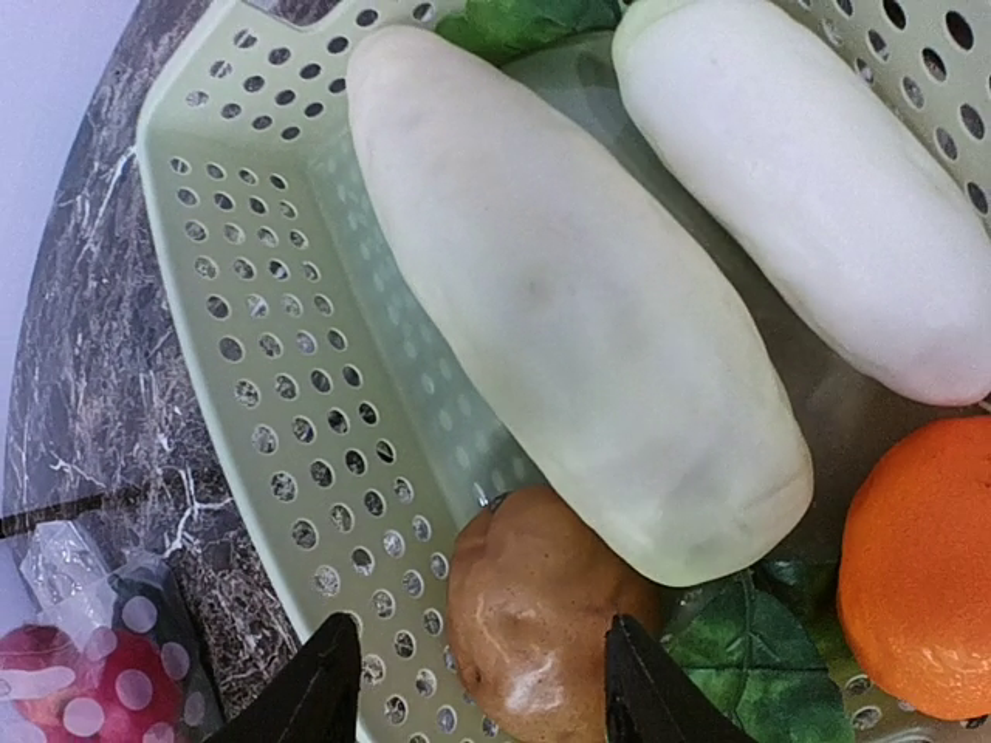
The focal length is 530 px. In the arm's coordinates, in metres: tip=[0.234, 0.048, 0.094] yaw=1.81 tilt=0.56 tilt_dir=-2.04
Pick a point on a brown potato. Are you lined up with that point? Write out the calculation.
Brown potato: at (538, 588)
Spot straight below the gripper: (546, 567)
Error right in the image ≈ -0.001 m
Error up in the image ≈ -0.006 m
Image right, in the arm's axes = (cos(yaw), sin(yaw)) = (cos(1.81), sin(1.81)) = (-0.237, 0.972)
Image up, in the arm's axes = (-sin(yaw), cos(yaw)) = (-0.972, -0.237)
Move = error right · image right + error up · image up = -0.001 · (-0.237, 0.972) + (-0.006) · (-0.972, -0.237) = (0.006, 0.000) m
Goal = tip + move = (0.234, 0.048) + (0.006, 0.000) = (0.240, 0.048) m
Length of the move = √(0.006² + 0.000²) = 0.006 m
Lined up (within 0.02 m)? 0.006 < 0.02, so yes
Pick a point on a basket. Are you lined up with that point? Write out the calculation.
Basket: at (363, 449)
Spot straight below the gripper: (546, 567)
Error right in the image ≈ -0.074 m
Error up in the image ≈ 0.017 m
Image right, in the arm's axes = (cos(yaw), sin(yaw)) = (cos(1.81), sin(1.81)) = (-0.237, 0.972)
Image up, in the arm's axes = (-sin(yaw), cos(yaw)) = (-0.972, -0.237)
Move = error right · image right + error up · image up = -0.074 · (-0.237, 0.972) + 0.017 · (-0.972, -0.237) = (0.001, -0.076) m
Goal = tip + move = (0.234, 0.048) + (0.001, -0.076) = (0.235, -0.028) m
Length of the move = √(0.001² + (-0.076)²) = 0.076 m
Lined up (within 0.02 m)? 0.076 ≥ 0.02, so no
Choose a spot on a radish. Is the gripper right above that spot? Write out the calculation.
Radish: at (861, 231)
Spot straight below the gripper: (546, 567)
Error right in the image ≈ 0.071 m
Error up in the image ≈ 0.080 m
Image right, in the arm's axes = (cos(yaw), sin(yaw)) = (cos(1.81), sin(1.81)) = (-0.237, 0.972)
Image up, in the arm's axes = (-sin(yaw), cos(yaw)) = (-0.972, -0.237)
Move = error right · image right + error up · image up = 0.071 · (-0.237, 0.972) + 0.080 · (-0.972, -0.237) = (-0.095, 0.050) m
Goal = tip + move = (0.234, 0.048) + (-0.095, 0.050) = (0.139, 0.098) m
Length of the move = √((-0.095)² + 0.050²) = 0.107 m
Lined up (within 0.02 m)? 0.107 ≥ 0.02, so no
